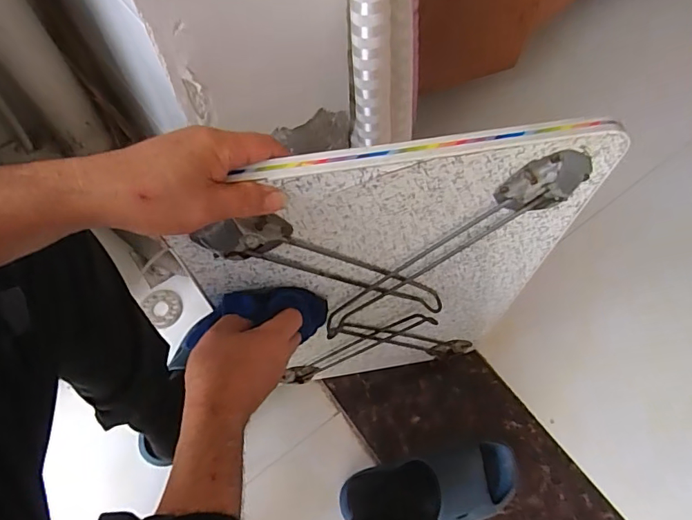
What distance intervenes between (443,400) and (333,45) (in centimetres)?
61.2

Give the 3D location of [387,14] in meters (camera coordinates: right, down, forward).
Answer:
(0.047, -0.280, 0.552)

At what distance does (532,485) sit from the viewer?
2.624 ft

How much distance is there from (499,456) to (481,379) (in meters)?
0.140

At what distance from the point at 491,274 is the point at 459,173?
0.236 meters

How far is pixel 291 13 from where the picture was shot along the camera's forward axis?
62.9 centimetres

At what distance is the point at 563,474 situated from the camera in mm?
809

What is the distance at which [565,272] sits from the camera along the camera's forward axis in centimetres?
99.6

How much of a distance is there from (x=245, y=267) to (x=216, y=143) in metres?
0.158

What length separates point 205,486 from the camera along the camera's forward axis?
0.332 metres

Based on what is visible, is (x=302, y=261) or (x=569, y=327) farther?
(x=569, y=327)

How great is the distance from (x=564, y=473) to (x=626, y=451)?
0.356 feet

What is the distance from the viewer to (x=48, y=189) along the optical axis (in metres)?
0.287

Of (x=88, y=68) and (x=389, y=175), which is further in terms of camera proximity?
(x=88, y=68)

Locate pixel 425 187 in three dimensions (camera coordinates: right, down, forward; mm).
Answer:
(65, -60, 397)

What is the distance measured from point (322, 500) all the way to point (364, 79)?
0.640 metres

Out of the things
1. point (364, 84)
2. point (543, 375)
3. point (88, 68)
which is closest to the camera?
point (364, 84)

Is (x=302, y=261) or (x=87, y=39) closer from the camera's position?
(x=302, y=261)

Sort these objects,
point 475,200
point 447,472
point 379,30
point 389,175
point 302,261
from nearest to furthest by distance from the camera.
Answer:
point 389,175 → point 475,200 → point 302,261 → point 379,30 → point 447,472

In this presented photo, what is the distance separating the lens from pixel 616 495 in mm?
785

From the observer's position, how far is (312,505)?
0.770 metres

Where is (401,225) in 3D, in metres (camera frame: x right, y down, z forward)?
(0.051, -0.032, 0.446)

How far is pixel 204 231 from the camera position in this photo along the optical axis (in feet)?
1.272
